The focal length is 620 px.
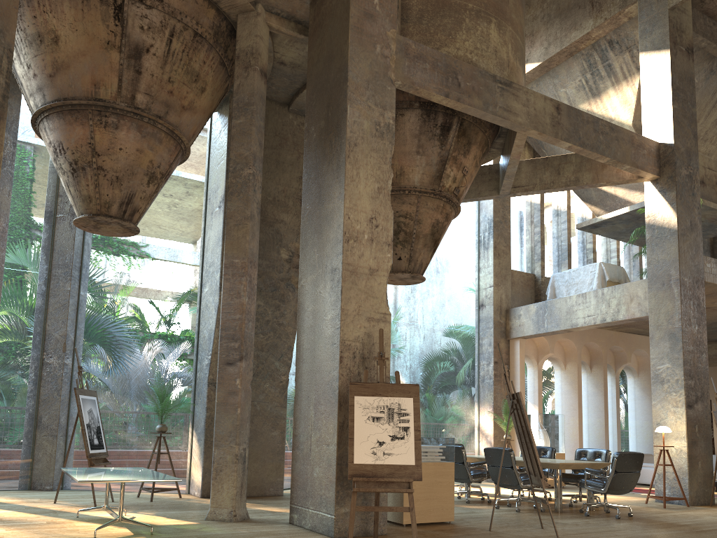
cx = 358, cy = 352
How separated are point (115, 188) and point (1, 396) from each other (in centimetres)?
3710

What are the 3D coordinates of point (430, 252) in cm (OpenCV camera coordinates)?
(122, -167, 1033)

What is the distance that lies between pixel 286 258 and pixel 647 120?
7154mm

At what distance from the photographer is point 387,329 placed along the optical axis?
6.63 m

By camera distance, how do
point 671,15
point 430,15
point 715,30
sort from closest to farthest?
point 430,15 → point 671,15 → point 715,30

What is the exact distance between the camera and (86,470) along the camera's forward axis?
22.6 ft

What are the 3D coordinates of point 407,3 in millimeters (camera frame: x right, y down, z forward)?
(707, -5071, 8943)

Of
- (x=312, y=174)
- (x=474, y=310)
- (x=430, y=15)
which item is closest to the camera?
(x=312, y=174)

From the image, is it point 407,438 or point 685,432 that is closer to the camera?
point 407,438

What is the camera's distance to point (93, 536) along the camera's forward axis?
5871mm

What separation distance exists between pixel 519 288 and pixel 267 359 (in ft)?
25.2

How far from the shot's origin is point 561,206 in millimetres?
16080

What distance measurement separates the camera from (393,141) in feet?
22.7

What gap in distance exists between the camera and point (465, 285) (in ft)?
196

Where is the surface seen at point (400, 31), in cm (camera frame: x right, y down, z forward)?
(61, -463, 889)

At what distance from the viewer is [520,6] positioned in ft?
33.0

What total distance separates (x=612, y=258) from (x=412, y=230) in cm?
924

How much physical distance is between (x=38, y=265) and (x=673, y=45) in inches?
1436

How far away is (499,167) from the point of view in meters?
12.0

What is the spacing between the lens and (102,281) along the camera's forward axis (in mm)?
38709

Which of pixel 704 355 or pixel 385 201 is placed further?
pixel 704 355

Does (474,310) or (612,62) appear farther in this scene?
(474,310)

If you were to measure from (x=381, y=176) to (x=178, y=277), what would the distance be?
730 inches
